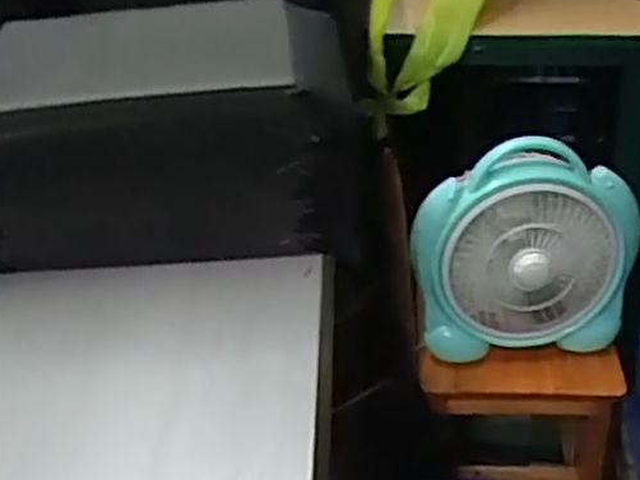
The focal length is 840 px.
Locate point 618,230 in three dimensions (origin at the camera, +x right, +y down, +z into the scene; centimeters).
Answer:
(31.2, -1.0, 87.1)

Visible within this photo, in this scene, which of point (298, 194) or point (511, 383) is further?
point (511, 383)

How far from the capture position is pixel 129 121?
556 millimetres

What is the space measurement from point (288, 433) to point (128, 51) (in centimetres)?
37.2

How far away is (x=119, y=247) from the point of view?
62.7 centimetres

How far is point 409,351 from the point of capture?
94.3 centimetres

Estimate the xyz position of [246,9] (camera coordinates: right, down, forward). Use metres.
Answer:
(-0.058, -0.181, 0.662)

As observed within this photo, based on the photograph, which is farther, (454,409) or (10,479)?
(454,409)

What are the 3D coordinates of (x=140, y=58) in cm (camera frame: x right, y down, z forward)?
(-15.1, -15.3, 71.5)

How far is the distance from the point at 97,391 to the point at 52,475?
56 millimetres

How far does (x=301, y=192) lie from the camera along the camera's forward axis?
0.595 metres

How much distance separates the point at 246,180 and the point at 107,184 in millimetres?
97

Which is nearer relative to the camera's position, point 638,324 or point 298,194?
point 298,194

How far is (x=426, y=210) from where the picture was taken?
0.845m

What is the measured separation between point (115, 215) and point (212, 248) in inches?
2.90

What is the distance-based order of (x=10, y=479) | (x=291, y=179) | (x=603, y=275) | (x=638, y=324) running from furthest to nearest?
(x=638, y=324) → (x=603, y=275) → (x=291, y=179) → (x=10, y=479)

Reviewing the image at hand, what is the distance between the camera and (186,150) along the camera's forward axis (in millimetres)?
573

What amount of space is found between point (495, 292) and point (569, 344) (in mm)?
107

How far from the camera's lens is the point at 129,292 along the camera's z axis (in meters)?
0.598

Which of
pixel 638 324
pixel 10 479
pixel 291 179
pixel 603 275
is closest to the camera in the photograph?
pixel 10 479

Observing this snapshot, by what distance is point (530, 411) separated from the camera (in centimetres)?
93.4

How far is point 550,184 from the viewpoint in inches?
33.32

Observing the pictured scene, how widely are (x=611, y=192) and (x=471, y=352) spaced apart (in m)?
0.230
